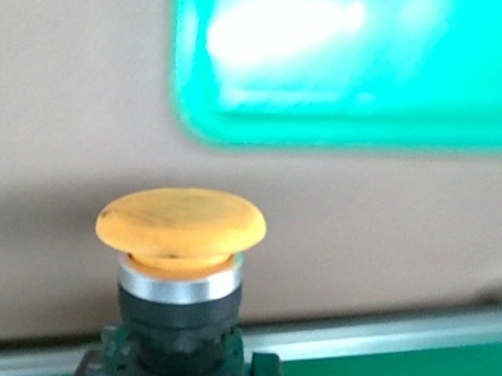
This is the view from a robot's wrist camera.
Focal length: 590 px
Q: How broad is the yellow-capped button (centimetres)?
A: Around 4.1 cm across.
